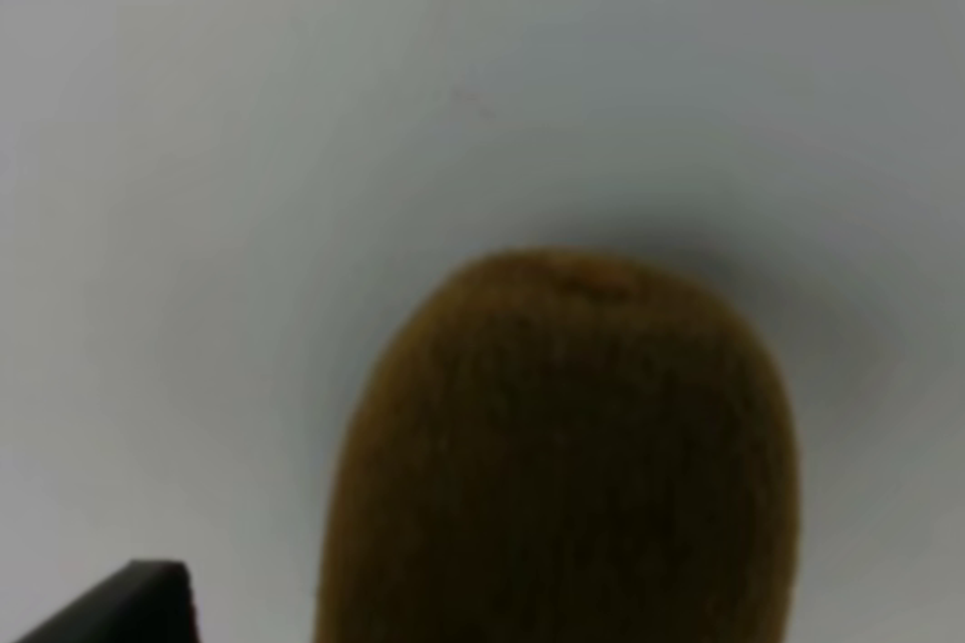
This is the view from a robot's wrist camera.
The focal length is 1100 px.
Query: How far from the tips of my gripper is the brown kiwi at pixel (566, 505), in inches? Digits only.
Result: 0.5
